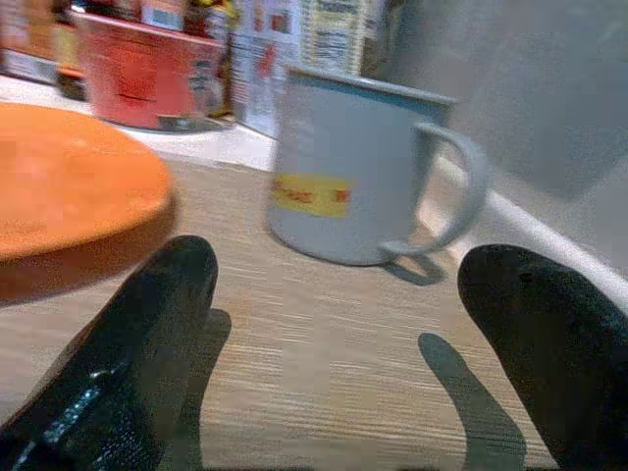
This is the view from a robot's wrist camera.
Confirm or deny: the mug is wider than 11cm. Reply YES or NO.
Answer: NO
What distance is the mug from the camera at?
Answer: It's 15.9cm away.
